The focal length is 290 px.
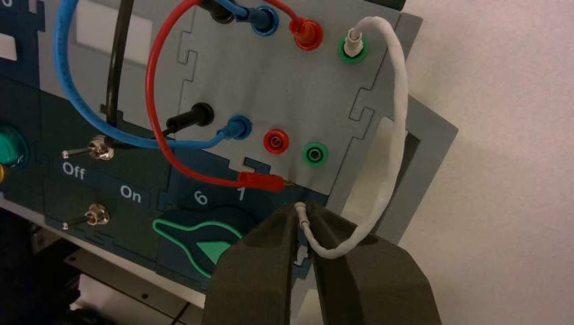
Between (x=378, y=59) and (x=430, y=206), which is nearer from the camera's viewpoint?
(x=378, y=59)

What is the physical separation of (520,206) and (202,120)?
24.6 centimetres

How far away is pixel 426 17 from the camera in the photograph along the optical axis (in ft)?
0.651

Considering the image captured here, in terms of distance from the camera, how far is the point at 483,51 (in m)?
0.197

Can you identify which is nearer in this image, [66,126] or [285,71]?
[285,71]

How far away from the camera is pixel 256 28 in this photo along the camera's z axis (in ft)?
0.451

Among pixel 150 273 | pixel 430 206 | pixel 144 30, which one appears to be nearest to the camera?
pixel 144 30

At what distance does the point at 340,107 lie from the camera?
0.147 m

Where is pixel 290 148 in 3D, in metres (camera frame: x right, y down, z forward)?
(0.003, -0.008, 0.160)

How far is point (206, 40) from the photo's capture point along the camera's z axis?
151 mm

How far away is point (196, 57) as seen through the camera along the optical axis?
6.10 inches

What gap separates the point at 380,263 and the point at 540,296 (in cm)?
26.6

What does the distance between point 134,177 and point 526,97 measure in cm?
27.5

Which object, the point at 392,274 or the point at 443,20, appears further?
the point at 443,20

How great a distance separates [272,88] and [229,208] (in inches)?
3.02

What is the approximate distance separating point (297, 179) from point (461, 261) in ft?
0.606

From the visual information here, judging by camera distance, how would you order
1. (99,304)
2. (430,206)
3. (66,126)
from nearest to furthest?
(66,126) < (430,206) < (99,304)

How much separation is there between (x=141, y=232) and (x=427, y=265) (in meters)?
0.240

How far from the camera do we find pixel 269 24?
0.137 metres

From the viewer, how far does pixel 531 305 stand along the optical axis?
0.811ft

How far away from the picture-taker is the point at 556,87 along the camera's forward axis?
194 mm

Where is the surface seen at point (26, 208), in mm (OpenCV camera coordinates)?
(-204, 35, 225)

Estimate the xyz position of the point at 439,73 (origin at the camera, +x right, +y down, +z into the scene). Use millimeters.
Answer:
(112, -65, 207)
